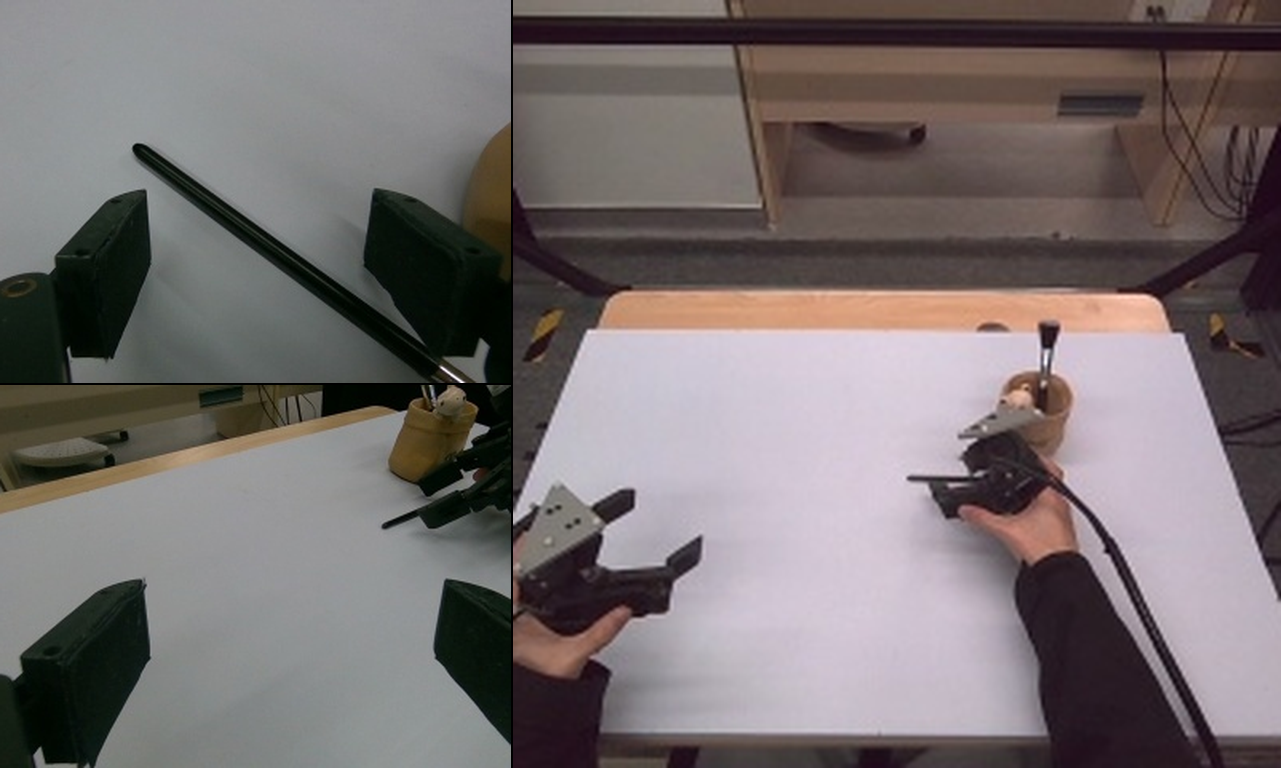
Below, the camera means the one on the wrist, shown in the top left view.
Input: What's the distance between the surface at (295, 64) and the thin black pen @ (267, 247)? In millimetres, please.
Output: Approx. 82 mm
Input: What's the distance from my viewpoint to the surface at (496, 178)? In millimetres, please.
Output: Approx. 103 mm
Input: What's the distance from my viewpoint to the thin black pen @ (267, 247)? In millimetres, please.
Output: Approx. 110 mm
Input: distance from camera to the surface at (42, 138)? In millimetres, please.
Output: Approx. 125 mm
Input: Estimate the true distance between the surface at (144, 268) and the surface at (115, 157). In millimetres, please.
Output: Approx. 49 mm
